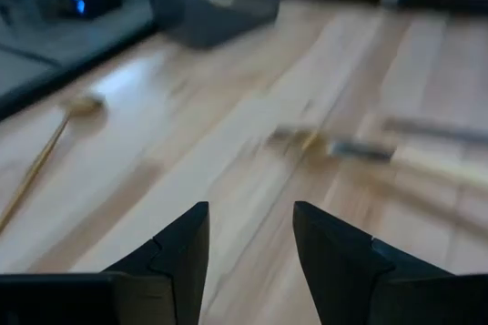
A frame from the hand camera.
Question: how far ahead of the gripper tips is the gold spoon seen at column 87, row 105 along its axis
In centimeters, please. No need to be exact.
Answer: It's 24 centimeters.

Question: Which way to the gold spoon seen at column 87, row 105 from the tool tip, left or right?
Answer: Left!

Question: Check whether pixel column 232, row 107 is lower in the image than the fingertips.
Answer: No.

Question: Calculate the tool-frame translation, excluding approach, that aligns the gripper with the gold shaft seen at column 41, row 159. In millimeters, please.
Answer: Go 192 millimeters left and 39 millimeters down.

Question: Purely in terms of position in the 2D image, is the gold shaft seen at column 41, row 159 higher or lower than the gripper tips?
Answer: In the 2D image, the gold shaft seen at column 41, row 159 appears higher than the gripper tips.

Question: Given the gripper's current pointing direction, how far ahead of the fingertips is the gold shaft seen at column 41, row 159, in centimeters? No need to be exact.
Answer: Close to 18 centimeters.

